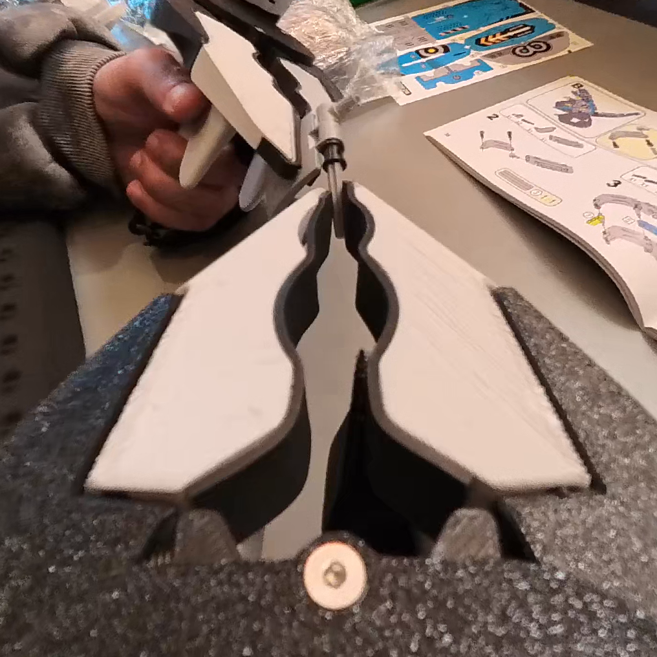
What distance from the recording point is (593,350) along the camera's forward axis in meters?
0.236

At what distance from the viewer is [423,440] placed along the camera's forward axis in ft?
0.236

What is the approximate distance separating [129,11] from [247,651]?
56.9 centimetres

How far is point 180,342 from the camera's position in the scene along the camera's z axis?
86 mm

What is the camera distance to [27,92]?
0.907 ft

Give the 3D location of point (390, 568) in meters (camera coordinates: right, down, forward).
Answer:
(0.006, 0.023, 0.057)

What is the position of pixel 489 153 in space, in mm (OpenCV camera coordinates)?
(101, -111, 308)

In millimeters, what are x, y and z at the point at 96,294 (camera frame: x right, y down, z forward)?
(-126, -21, 287)

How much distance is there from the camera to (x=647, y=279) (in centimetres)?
23.4

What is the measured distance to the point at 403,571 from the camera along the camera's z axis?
5.6 cm

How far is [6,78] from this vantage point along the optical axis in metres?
0.272

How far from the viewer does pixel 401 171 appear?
316 millimetres

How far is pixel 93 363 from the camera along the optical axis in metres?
0.083
